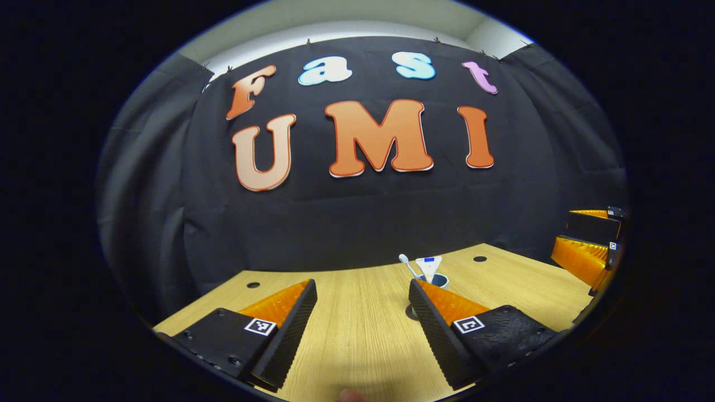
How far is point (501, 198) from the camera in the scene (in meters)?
0.65

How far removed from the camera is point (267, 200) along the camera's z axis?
650mm

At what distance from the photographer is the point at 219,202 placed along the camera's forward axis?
0.65 m

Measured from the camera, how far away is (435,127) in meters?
0.60

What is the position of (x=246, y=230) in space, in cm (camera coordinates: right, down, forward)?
(-48.4, 13.2, 67.0)

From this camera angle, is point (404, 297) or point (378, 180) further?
point (378, 180)

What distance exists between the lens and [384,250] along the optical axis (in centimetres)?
68.1

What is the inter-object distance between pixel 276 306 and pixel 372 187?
22.98 inches

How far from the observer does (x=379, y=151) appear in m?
0.62

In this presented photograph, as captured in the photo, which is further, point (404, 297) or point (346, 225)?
point (346, 225)

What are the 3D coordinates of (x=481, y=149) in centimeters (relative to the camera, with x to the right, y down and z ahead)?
(55.6, -27.5, 61.5)

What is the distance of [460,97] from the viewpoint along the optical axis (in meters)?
0.57

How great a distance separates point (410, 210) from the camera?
0.66 meters

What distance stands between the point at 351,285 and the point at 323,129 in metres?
0.65

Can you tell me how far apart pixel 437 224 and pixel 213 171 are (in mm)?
1034

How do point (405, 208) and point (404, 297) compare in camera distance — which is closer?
point (404, 297)

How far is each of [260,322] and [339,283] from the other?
59.3 cm

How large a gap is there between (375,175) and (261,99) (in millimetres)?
654

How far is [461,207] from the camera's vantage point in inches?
25.75

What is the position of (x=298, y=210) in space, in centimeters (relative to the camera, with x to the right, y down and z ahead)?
(-22.2, 2.5, 65.4)

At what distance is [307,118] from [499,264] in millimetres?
988
